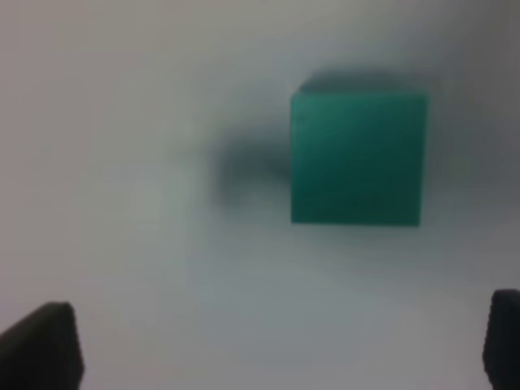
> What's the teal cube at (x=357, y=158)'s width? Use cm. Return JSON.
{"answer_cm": 4.0}
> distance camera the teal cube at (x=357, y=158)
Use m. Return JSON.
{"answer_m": 0.152}
